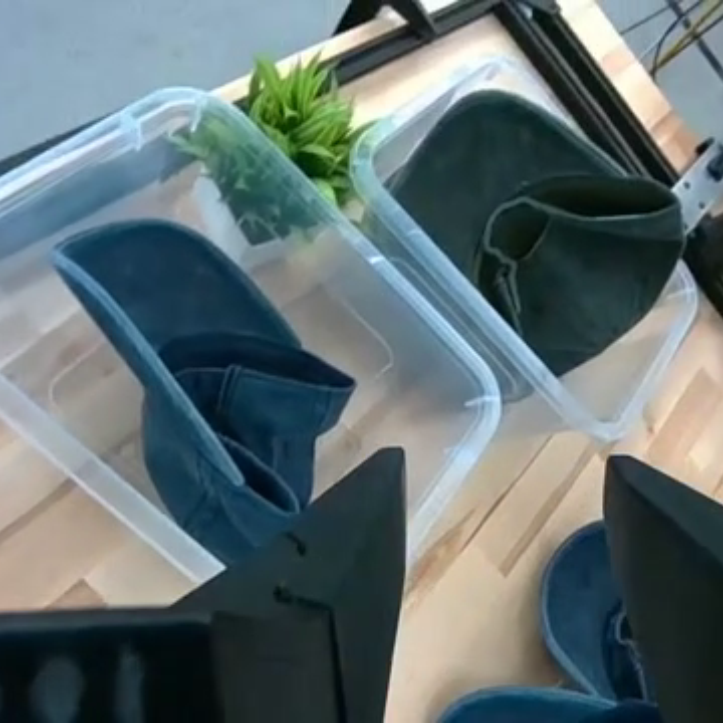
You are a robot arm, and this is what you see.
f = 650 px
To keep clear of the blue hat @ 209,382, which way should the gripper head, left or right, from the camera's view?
right
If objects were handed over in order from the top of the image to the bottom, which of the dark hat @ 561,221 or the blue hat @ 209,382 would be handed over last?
the blue hat
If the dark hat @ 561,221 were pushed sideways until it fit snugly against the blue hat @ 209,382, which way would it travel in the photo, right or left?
left
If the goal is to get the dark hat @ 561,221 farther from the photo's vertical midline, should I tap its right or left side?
left
